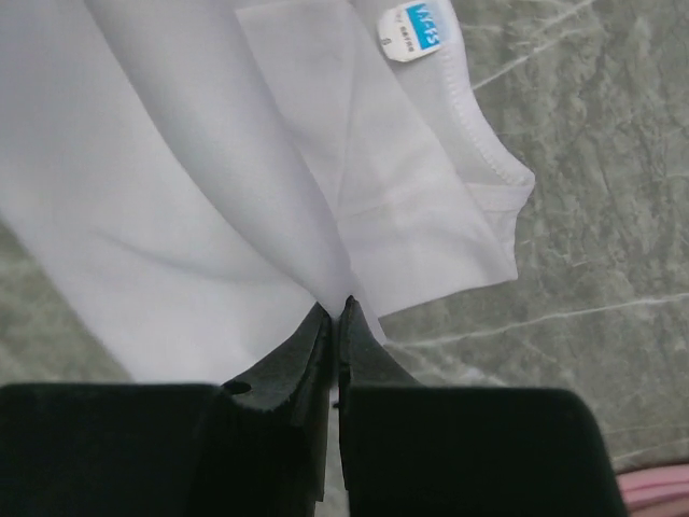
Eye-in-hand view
Measured point to point, the neck label at <413, 29> and the surface at <450, 170> are seven centimetres apart.
The direct distance between the surface at <509, 263> and the surface at <341, 114> works out to twelve centimetres.
In this image, the depth of the surface at <509, 263> is roughly twenty-four centimetres.
The depth of the neck label at <413, 29> is twenty centimetres.
The direct distance between the surface at <349, 22> and the surface at <459, 144> works out to eight centimetres.
Looking through the camera, the surface at <459, 144> is about twenty-one centimetres away.
